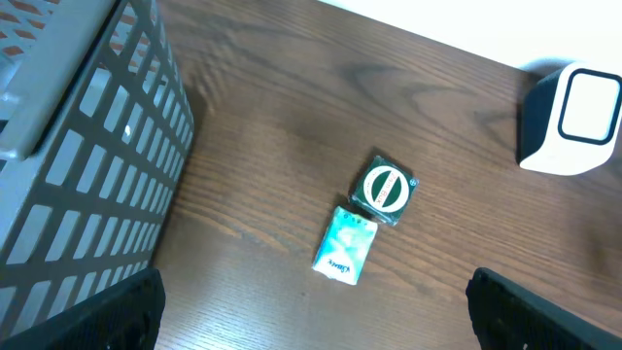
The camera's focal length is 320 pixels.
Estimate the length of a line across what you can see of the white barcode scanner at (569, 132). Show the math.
Physical size ≈ 14.2 cm
Endpoints: (566, 174), (575, 63)
Size in the image = √((575 − 566)² + (174 − 63)²) = 111 px
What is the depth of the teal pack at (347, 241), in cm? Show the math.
Physical size ≈ 7.4 cm
Endpoints: (333, 278), (358, 216)
Size in the image = √((358 − 333)² + (278 − 216)²) = 67 px
Depth = focal length × physical size / size in the image = 320 × 7.4 / 67 = 35.3 cm
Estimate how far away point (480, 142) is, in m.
0.43
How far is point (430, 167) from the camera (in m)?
0.42
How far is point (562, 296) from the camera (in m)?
0.40
